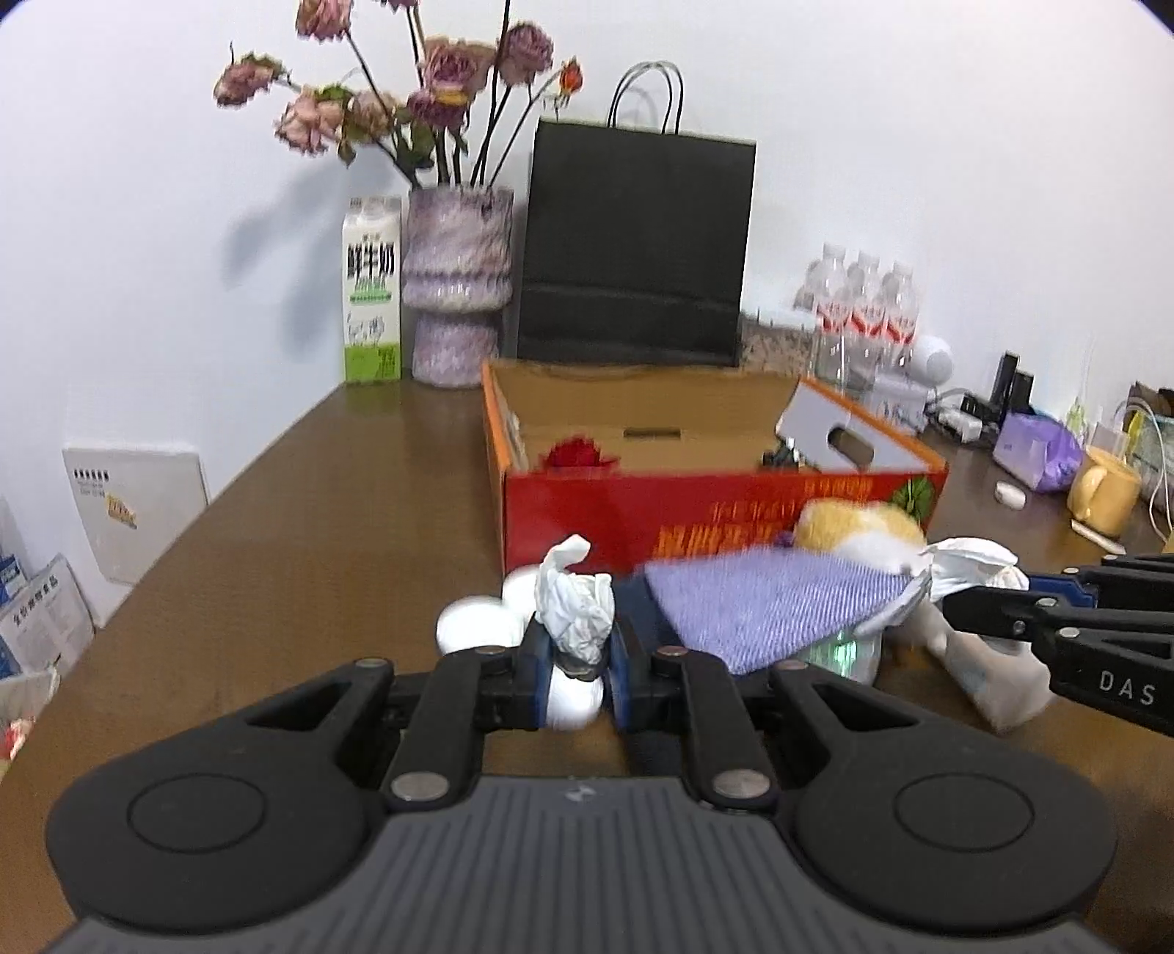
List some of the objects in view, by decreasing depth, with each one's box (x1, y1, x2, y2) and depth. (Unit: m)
clear plastic bottle: [880, 262, 920, 369], 0.663 m
clear plastic bottle: [804, 244, 851, 387], 0.651 m
milk carton: [342, 197, 401, 383], 0.574 m
marbled purple vase: [402, 185, 513, 313], 0.555 m
purple tissue pack: [993, 414, 1083, 492], 0.503 m
red cardboard box: [483, 360, 947, 574], 0.493 m
white round object: [995, 481, 1027, 511], 0.470 m
dried pink rose: [406, 90, 467, 132], 0.408 m
red flower: [541, 435, 619, 470], 0.407 m
dried pink rose: [499, 23, 554, 87], 0.403 m
dried pink rose: [422, 37, 496, 106], 0.390 m
dried pink rose: [275, 87, 345, 154], 0.388 m
white round object: [501, 566, 539, 625], 0.280 m
white round object: [437, 596, 525, 655], 0.256 m
purple striped cloth: [643, 547, 908, 675], 0.221 m

